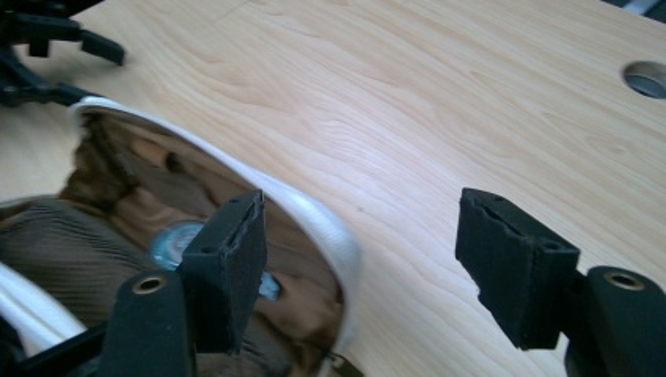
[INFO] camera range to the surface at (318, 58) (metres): 0.356
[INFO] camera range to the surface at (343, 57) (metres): 0.354
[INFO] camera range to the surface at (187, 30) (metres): 0.400
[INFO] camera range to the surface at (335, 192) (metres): 0.273
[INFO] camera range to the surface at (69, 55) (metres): 0.396
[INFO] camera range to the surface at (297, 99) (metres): 0.328
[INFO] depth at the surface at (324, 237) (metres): 0.148
